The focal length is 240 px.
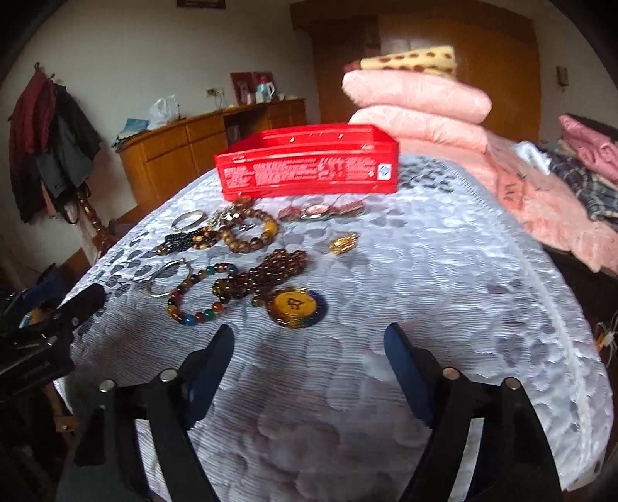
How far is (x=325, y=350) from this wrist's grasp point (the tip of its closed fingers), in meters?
0.016

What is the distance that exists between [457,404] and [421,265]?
0.141 metres

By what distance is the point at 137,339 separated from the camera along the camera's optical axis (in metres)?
0.141

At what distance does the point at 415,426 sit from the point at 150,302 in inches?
8.38

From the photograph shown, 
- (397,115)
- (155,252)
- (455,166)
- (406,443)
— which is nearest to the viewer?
(406,443)

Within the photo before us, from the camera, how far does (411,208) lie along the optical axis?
25.5cm

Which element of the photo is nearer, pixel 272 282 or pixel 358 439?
pixel 358 439

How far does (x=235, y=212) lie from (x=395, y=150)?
21.4 cm

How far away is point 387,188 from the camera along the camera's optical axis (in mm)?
288

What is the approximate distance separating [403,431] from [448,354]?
54mm

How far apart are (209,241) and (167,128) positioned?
1.607 m

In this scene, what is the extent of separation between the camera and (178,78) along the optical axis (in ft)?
4.766

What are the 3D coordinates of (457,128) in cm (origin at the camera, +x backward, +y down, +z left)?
(-72.9, -56.4, -61.9)

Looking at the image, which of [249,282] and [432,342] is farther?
[249,282]

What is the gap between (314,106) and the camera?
3.512 m

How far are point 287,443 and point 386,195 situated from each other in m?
0.286

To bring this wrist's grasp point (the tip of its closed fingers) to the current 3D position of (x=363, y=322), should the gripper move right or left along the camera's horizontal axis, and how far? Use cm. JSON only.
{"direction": "right", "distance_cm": 3.3}

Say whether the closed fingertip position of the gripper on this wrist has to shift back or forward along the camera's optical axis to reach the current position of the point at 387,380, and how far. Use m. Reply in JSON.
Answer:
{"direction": "back", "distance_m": 0.020}

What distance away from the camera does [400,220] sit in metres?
0.236

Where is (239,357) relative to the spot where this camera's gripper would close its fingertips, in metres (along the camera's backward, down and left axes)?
(0.000, 0.020, 0.042)

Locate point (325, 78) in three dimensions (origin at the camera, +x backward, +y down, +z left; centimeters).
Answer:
(-323.1, -321.7, -27.7)

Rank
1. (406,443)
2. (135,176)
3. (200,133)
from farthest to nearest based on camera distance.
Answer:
(200,133) > (135,176) > (406,443)

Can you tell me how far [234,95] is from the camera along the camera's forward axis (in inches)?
82.49

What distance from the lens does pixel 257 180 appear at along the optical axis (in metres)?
0.299

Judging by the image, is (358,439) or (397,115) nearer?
(358,439)

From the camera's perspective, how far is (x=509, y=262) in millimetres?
165

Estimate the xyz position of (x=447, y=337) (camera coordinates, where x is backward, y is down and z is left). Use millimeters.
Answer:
(-123, 46, -85)
